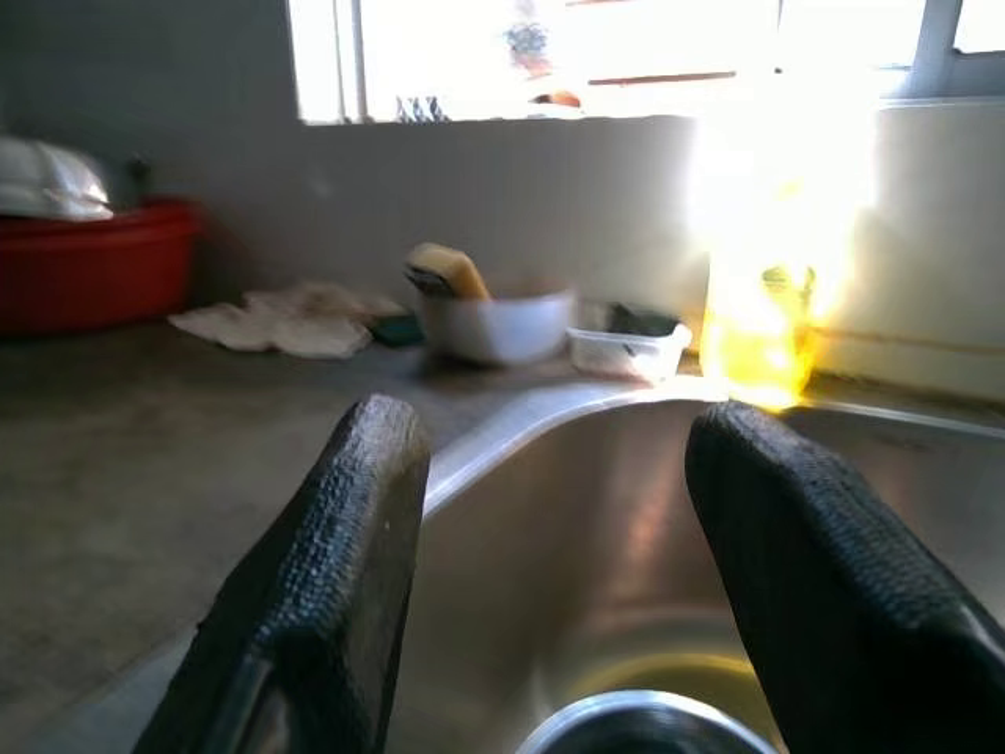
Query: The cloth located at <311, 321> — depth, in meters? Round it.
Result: Looks like 0.63 m.
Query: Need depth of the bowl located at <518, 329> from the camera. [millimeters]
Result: It's 489 mm away.
